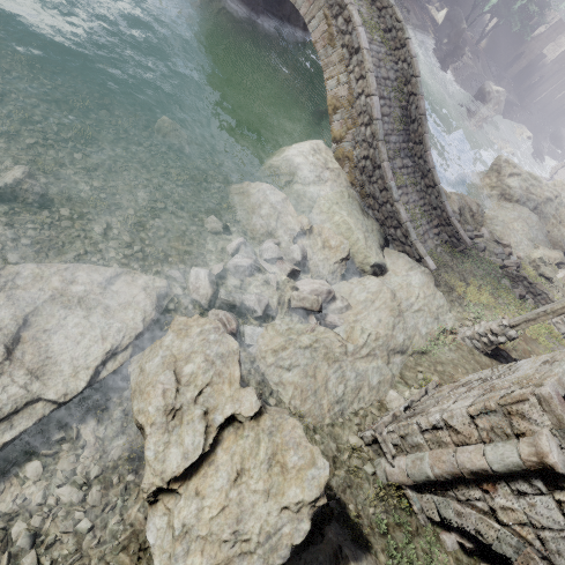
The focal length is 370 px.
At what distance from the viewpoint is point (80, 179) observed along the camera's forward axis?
345 inches

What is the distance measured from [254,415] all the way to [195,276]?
4210 millimetres

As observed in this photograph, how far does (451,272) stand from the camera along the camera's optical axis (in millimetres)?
13846

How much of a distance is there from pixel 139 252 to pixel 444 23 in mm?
54697

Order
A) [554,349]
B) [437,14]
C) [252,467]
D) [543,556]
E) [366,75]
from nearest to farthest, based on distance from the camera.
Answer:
[252,467], [543,556], [366,75], [554,349], [437,14]

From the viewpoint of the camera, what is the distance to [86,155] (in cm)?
927

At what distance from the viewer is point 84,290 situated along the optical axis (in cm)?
672

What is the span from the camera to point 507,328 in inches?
400

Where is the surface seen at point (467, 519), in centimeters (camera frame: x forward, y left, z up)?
(594, -301, -385)

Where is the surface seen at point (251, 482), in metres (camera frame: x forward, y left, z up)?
(4.39, 0.37, -2.39)

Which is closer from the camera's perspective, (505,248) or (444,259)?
(444,259)

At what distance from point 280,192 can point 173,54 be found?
7472 mm

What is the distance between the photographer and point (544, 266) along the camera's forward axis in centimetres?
1755

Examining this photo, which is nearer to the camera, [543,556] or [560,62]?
[543,556]

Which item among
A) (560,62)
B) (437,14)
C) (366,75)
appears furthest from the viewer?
(560,62)

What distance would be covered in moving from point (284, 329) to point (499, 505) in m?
4.84

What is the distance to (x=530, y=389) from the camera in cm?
515

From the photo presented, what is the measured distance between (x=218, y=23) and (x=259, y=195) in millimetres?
10356

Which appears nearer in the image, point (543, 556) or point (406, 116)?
point (543, 556)

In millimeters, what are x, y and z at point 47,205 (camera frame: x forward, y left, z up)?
(7863, 4950, 1631)

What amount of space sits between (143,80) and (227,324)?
9.39 meters

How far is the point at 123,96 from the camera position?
11306 mm

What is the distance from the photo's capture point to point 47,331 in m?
5.92
